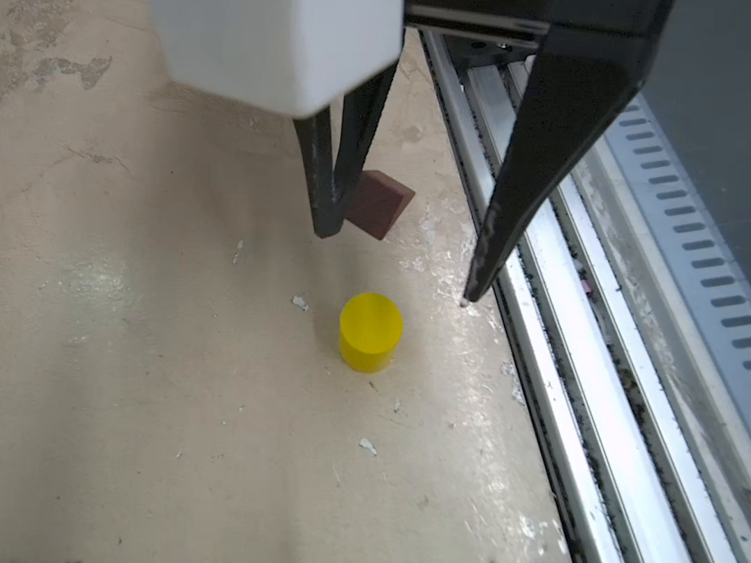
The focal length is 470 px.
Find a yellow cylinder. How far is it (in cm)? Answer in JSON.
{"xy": [368, 319], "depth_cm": 23.0}
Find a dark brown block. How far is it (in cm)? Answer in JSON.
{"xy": [383, 197], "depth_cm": 27.5}
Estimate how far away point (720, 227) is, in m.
0.27
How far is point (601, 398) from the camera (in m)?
0.24
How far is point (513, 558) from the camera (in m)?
0.21
